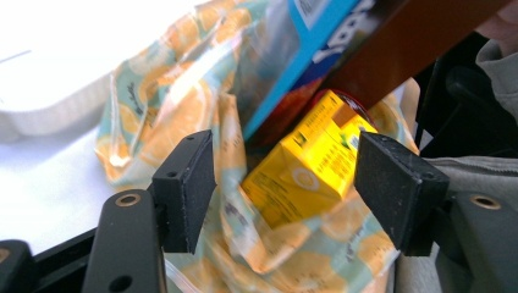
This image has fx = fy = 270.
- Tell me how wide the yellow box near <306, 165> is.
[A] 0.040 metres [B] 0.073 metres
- A
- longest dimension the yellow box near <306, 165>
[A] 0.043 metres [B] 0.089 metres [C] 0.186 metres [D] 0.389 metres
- B
